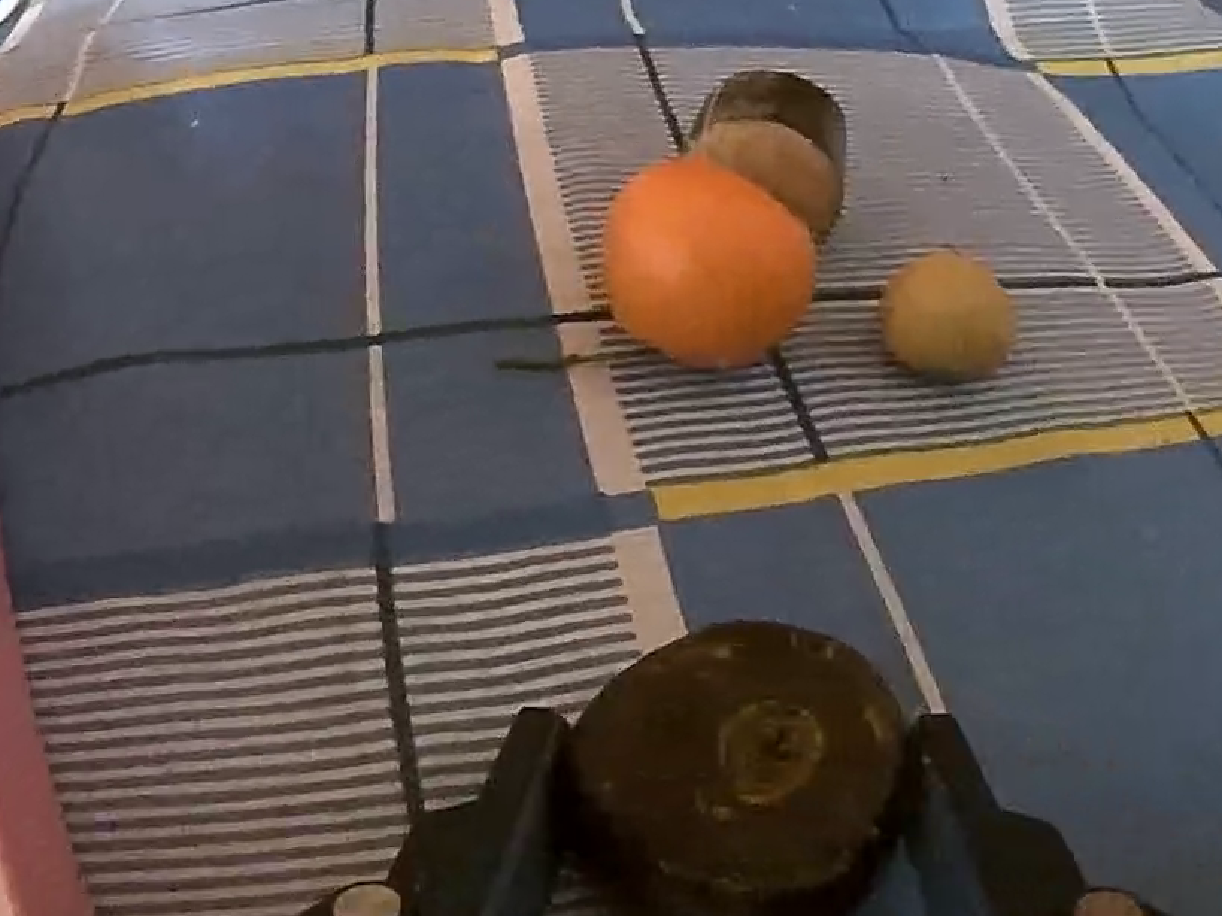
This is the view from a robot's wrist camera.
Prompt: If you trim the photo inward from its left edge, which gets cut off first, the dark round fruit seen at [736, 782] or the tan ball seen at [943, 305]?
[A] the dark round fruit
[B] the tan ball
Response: A

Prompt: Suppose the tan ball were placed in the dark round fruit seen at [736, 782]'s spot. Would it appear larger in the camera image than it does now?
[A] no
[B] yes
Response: B

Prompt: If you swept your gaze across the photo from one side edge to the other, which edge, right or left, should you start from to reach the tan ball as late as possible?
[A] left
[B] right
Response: A

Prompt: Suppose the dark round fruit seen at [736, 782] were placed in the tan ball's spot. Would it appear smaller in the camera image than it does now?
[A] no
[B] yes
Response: B

